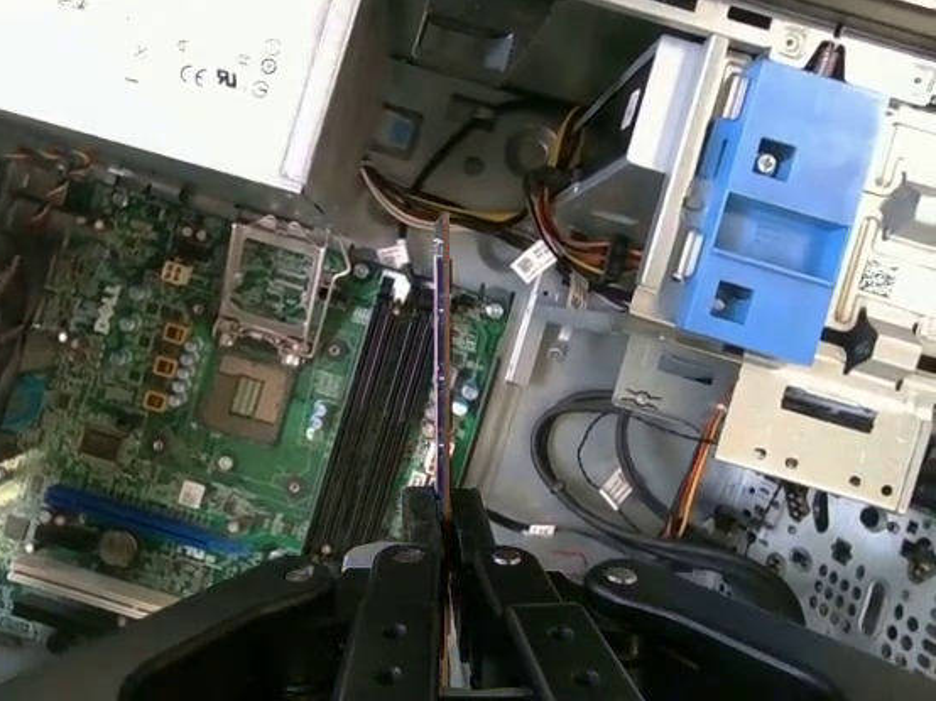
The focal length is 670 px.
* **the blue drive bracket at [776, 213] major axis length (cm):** 8.1
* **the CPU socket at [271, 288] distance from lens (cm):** 34.7
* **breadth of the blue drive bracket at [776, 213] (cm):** 4.5
